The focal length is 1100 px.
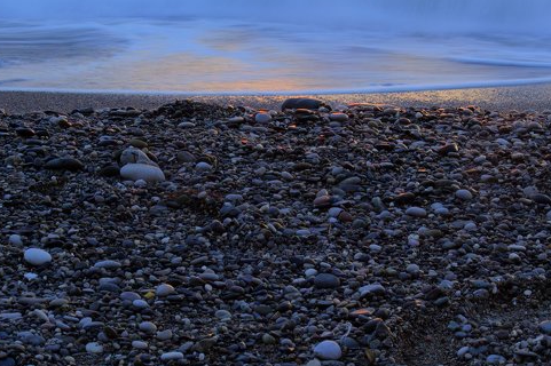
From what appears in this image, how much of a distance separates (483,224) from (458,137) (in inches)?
49.7

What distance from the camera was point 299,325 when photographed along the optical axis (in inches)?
140

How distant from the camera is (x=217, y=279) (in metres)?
3.84

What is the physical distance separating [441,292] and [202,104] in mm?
2690

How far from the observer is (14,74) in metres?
8.33

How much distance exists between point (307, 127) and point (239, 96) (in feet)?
5.75

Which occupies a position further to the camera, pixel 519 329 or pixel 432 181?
pixel 432 181

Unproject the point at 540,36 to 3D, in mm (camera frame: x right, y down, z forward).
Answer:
(2609, -1451, 10651)

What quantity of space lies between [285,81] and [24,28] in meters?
3.80

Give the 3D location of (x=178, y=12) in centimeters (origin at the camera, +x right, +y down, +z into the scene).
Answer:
(-109, -192, 1239)

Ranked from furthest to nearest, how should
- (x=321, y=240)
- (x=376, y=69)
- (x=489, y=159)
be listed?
1. (x=376, y=69)
2. (x=489, y=159)
3. (x=321, y=240)

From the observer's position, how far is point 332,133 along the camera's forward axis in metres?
5.50

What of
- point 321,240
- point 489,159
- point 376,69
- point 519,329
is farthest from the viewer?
point 376,69

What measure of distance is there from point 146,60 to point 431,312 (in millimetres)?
5941

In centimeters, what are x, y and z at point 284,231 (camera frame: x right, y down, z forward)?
(4, 19, 425)

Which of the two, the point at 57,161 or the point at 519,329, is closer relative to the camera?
the point at 519,329

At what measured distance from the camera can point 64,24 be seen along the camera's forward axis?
11.1 meters

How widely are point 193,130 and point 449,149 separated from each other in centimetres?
130

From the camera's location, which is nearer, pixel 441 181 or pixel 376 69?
pixel 441 181

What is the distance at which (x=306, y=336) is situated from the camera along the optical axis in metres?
3.47

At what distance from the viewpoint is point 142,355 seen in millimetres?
3361

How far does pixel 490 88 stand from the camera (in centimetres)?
763

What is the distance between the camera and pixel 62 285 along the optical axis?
150 inches
